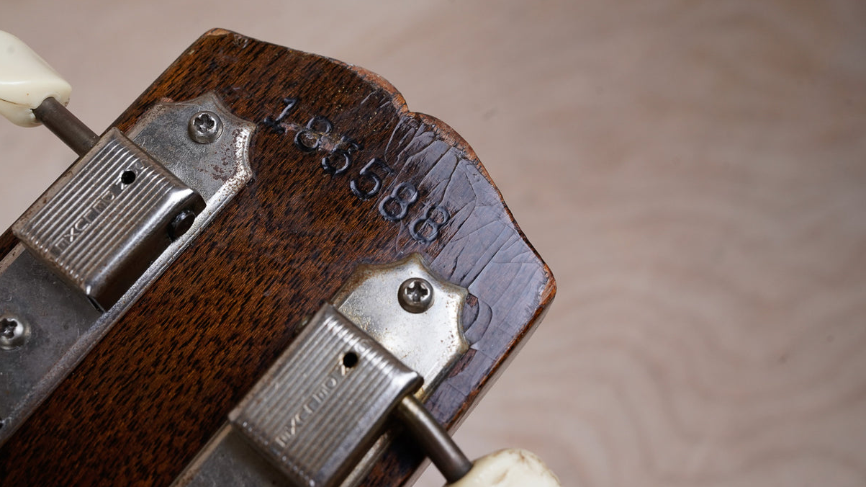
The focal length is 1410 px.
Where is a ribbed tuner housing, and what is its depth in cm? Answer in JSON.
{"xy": [324, 401], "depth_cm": 16.7}
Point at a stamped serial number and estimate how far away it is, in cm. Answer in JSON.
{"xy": [366, 174], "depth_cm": 18.7}
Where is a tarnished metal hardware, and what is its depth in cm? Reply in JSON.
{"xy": [268, 467], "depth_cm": 16.9}
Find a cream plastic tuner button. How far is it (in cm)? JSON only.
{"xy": [6, 74], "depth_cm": 18.8}
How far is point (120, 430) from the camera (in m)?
0.175
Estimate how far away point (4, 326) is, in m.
0.175
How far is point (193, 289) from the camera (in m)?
0.181
